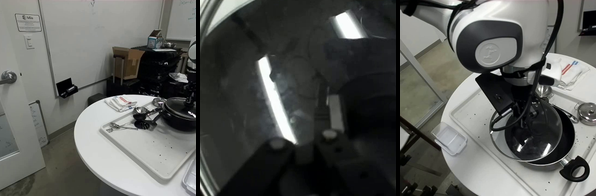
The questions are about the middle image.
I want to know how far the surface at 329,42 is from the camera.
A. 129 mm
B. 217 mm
B
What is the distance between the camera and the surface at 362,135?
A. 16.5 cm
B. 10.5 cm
A
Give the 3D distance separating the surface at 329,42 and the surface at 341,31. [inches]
0.4 in
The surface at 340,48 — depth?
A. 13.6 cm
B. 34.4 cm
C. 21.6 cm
C
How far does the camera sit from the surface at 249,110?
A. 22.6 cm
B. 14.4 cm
A
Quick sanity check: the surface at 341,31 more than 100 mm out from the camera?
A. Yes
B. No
A
